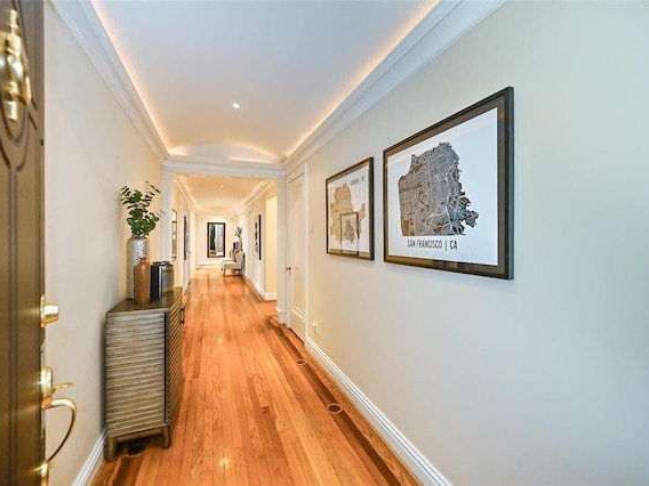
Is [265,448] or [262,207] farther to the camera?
[262,207]

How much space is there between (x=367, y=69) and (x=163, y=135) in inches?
101

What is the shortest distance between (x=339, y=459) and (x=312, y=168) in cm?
270

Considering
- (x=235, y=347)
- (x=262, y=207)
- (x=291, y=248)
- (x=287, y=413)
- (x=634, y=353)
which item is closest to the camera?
(x=634, y=353)

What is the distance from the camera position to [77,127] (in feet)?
5.05

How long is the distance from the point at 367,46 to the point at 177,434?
2.86m

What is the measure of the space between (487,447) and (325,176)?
2.48 m

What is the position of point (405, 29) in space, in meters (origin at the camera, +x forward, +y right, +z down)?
(1.69, 0.46, -1.23)

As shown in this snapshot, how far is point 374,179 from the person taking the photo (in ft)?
6.98

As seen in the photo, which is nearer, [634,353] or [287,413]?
[634,353]

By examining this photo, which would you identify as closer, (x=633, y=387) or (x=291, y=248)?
(x=633, y=387)

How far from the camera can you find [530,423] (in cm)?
110

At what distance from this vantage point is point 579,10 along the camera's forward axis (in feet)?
3.10

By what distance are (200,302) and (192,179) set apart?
252 centimetres

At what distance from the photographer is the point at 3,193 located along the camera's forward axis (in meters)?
0.51

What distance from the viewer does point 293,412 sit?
233 cm

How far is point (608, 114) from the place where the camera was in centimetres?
88

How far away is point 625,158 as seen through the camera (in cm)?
84

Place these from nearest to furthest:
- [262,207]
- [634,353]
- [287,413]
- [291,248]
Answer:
[634,353] < [287,413] < [291,248] < [262,207]

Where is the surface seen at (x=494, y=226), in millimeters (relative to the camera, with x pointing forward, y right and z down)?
(1203, 699, -68)

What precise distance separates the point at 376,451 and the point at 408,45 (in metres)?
2.46

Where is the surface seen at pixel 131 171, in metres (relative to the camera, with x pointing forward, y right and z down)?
(2.52, -1.60, -0.59)

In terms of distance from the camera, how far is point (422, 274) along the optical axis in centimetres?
165
